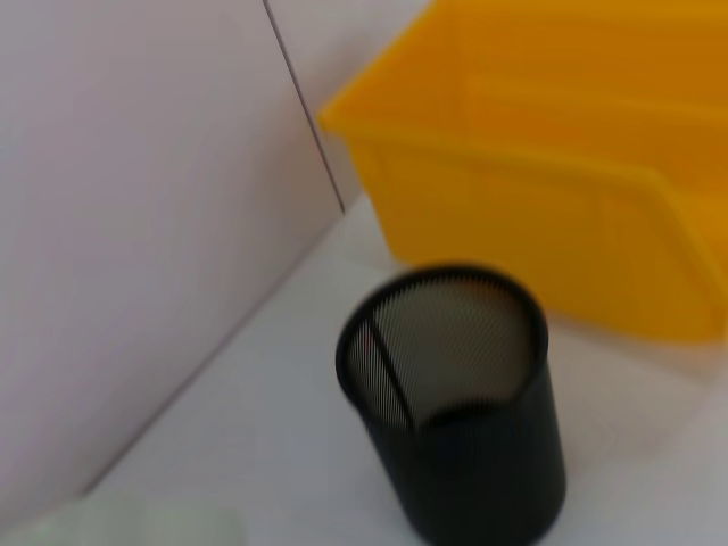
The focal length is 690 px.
Operator: Tell me whether the spot at pixel (501, 27) is closer to the camera than the spot at pixel (407, 489). True or false?
Robot: False
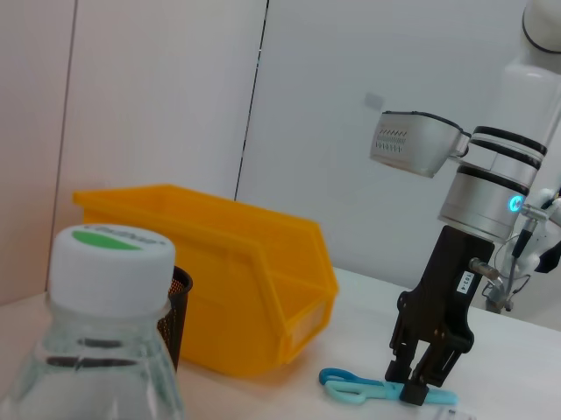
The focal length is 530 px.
Operator: Tell me whether the spot at pixel (531, 104) is closer to the camera than the spot at pixel (542, 292). True or false?
Robot: True
